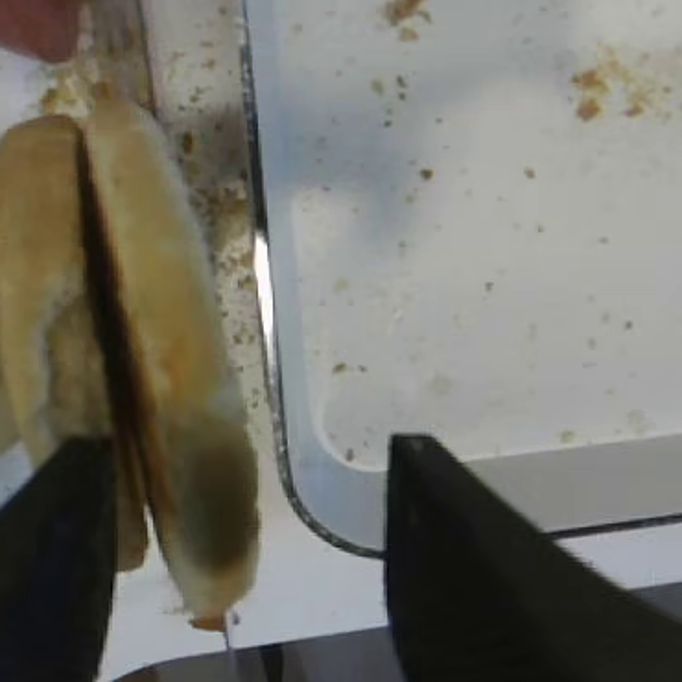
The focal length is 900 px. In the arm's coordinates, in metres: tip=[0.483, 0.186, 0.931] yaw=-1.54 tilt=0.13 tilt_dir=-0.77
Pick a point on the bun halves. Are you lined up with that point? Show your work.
Bun halves: pixel (168, 327)
Going straight down, the gripper lands at: (248, 479)
Offset right in the picture ≈ -0.010 m
Offset up in the picture ≈ 0.022 m
Picture right, in the arm's axes = (cos(yaw), sin(yaw)) = (cos(-1.54), sin(-1.54)) = (0.031, -1.000)
Picture up, in the arm's axes = (-sin(yaw), cos(yaw)) = (1.000, 0.031)
Move = offset right × picture right + offset up × picture up = -0.010 × (0.031, -1.000) + 0.022 × (1.000, 0.031) = (0.022, 0.011) m
Target = tip + move = (0.483, 0.186) + (0.022, 0.011) = (0.505, 0.197) m
Length of the move = √(0.022² + 0.011²) = 0.025 m
Lined up (within 0.02 m)? 0.025 ≥ 0.02, so no
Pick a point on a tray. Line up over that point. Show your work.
Tray: pixel (271, 373)
Going straight down, the gripper lands at: (248, 479)
Offset right in the picture ≈ 0.015 m
Offset up in the picture ≈ -0.015 m (as if seen from straight overhead; perspective puts the point's pixel above the landing spot)
Picture right, in the arm's axes = (cos(yaw), sin(yaw)) = (cos(-1.54), sin(-1.54)) = (0.031, -1.000)
Picture up, in the arm's axes = (-sin(yaw), cos(yaw)) = (1.000, 0.031)
Move = offset right × picture right + offset up × picture up = 0.015 × (0.031, -1.000) + (-0.015) × (1.000, 0.031) = (-0.015, -0.015) m
Target = tip + move = (0.483, 0.186) + (-0.015, -0.015) = (0.468, 0.171) m
Length of the move = √((-0.015)² + (-0.015)²) = 0.021 m
Lined up before the move (within 0.02 m)? 0.021 ≥ 0.02, so no
